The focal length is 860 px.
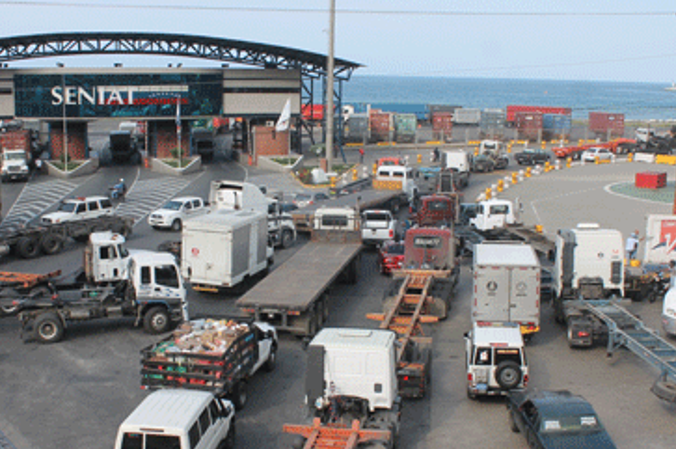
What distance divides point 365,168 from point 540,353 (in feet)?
144

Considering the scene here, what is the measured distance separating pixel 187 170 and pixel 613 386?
48.8 metres

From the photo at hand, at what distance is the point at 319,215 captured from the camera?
34.4m

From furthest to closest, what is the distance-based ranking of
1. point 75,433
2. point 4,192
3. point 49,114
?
point 49,114
point 4,192
point 75,433

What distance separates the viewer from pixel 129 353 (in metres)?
22.7

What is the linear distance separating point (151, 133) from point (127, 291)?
48.4 m

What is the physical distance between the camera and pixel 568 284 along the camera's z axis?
2650 centimetres

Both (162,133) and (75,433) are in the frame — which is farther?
(162,133)

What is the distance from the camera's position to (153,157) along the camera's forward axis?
68.6 m

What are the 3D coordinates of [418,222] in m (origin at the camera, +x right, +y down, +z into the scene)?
(3.52, -0.07, 37.97)

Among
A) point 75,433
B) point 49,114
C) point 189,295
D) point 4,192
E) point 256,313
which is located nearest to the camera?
point 75,433

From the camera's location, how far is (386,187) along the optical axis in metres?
48.4

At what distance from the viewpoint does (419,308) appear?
24161 millimetres

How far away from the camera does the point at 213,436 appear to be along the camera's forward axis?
15118 mm

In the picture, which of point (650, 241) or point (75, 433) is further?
point (650, 241)

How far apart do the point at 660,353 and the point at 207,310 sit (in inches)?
531

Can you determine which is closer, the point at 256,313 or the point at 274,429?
the point at 274,429

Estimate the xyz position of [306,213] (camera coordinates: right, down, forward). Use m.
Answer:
(-1.54, -0.53, 41.36)

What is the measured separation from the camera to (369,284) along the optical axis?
31.7 metres

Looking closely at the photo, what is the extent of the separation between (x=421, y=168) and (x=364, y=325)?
39.5 metres

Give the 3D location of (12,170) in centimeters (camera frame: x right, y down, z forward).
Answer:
(-2242, -371, 5838)

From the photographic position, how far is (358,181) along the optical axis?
5503cm

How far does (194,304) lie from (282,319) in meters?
5.57
